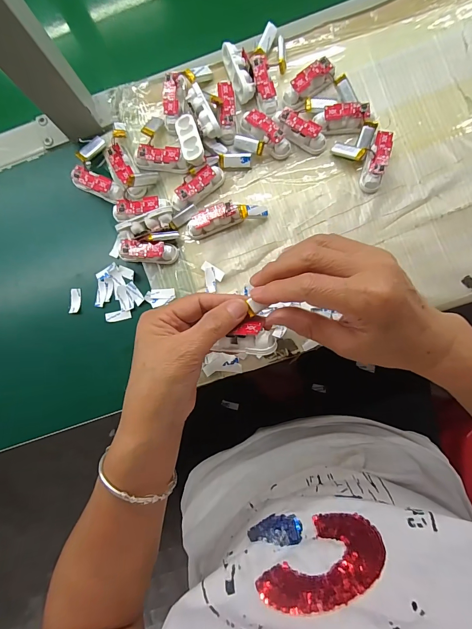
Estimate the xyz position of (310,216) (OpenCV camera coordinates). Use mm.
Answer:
(77, -102, 330)

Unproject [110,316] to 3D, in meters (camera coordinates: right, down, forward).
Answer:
(-0.133, 0.003, 0.338)

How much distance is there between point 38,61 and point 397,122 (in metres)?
0.340

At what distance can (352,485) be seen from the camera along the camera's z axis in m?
0.312

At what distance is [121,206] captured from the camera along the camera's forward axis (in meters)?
0.328

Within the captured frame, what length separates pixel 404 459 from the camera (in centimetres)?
34.7

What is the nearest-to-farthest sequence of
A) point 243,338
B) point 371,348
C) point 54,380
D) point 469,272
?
1. point 371,348
2. point 243,338
3. point 469,272
4. point 54,380

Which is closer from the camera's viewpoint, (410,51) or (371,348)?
(371,348)

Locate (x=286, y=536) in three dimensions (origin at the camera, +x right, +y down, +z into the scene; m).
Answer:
(0.041, 0.180, 0.258)

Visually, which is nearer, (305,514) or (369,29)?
(305,514)

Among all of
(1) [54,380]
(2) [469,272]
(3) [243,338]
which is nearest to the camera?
(3) [243,338]

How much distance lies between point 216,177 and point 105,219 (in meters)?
0.129

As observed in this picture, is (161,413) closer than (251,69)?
Yes

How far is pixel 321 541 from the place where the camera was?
0.241 m

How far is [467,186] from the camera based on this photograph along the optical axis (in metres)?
0.319

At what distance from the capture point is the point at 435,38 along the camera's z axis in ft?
1.100

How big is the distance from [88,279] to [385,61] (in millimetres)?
391

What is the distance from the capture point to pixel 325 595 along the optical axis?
21.1cm

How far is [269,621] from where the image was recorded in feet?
0.678

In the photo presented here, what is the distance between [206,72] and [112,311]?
0.902ft

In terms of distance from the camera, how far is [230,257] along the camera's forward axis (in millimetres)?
333

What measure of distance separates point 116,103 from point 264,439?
44.4 cm

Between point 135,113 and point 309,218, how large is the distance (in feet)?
0.733
